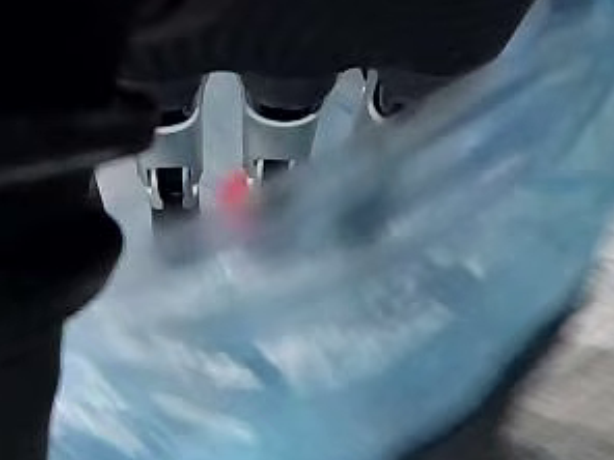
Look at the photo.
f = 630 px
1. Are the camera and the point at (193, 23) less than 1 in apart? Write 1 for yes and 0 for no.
0
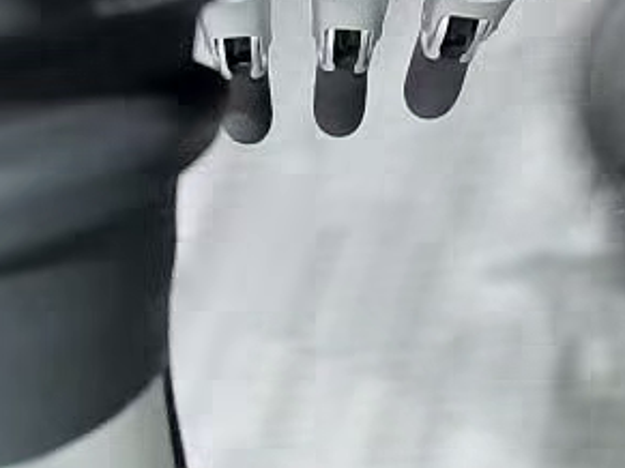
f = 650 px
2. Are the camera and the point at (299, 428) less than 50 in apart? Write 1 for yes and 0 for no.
1
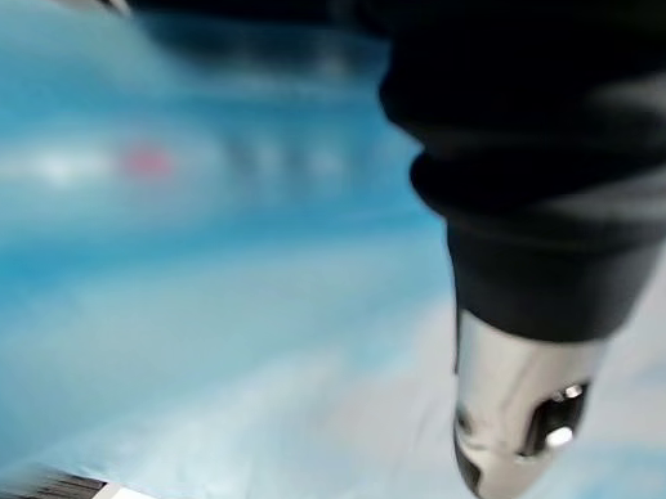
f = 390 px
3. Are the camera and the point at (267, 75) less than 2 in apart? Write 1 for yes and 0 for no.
0
